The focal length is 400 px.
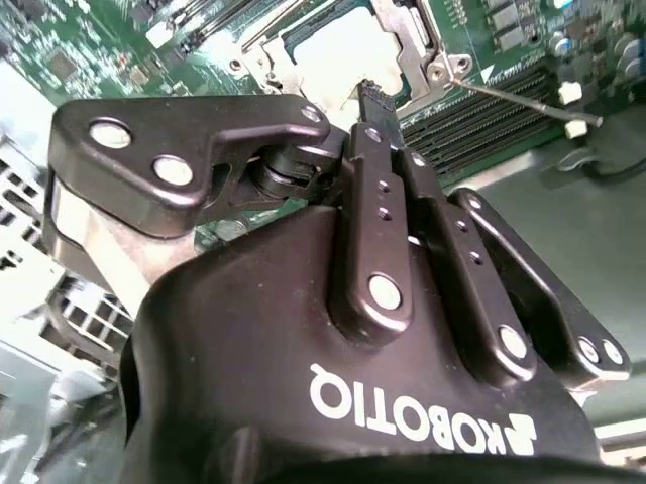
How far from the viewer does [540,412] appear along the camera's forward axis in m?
0.069

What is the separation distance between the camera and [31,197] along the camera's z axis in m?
0.246

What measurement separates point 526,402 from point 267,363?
0.047 meters

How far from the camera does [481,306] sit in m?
0.071

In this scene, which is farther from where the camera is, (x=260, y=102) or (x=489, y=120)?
(x=489, y=120)

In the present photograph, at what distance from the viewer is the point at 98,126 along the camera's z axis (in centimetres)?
6.8

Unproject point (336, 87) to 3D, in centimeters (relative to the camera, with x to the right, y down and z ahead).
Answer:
(0.7, -7.3, 19.0)

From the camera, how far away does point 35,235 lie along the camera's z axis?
0.784 feet

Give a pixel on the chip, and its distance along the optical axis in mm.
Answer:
[337,51], 180 mm

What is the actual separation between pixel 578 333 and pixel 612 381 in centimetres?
1.1

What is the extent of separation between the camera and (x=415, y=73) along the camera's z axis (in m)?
0.186

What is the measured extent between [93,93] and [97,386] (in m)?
0.171

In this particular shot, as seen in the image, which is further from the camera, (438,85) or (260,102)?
(438,85)

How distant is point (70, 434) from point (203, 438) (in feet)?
0.848

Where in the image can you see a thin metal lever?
[521, 100]

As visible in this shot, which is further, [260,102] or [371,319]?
[260,102]

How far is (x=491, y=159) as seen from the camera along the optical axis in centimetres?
22.3

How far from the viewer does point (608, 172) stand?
0.187 m

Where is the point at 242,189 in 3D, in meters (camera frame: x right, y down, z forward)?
(-0.021, -0.014, 0.104)
